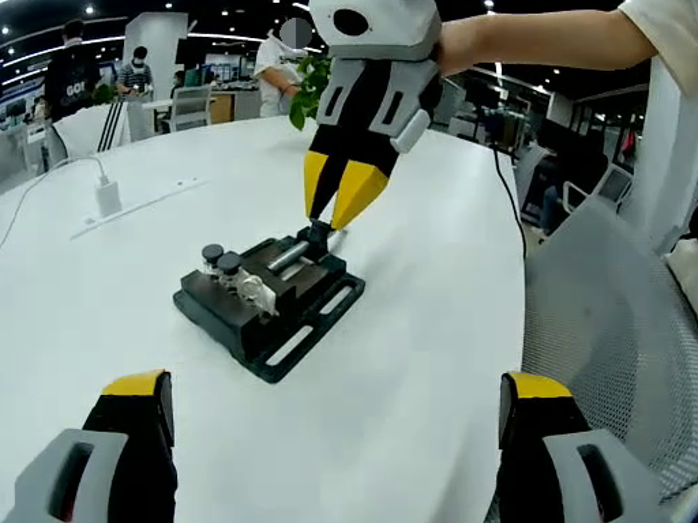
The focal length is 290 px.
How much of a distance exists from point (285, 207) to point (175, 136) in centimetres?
75.2

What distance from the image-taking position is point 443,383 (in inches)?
8.61

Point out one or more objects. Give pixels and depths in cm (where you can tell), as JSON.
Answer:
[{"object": "vise", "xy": [269, 307], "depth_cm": 21.4}, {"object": "grey mesh chair", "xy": [600, 326]}]

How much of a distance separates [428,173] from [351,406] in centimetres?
69.3

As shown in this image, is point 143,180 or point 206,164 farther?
point 206,164

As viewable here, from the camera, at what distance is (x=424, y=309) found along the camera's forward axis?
292 millimetres

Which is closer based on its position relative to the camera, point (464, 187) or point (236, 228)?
point (236, 228)

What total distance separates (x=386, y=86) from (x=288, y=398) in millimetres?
233

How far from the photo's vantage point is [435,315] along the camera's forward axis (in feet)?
0.94

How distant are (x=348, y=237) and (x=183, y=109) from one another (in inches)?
125.95

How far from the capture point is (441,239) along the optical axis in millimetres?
430

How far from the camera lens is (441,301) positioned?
0.31m

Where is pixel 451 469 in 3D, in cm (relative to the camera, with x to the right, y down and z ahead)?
(7.4, 14.6, 15.5)

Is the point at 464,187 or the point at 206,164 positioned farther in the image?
the point at 464,187

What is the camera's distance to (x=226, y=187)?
488 mm

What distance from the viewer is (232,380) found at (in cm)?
19.2

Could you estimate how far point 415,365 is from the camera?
0.23 m

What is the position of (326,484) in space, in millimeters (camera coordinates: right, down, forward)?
(-12, 140, 141)
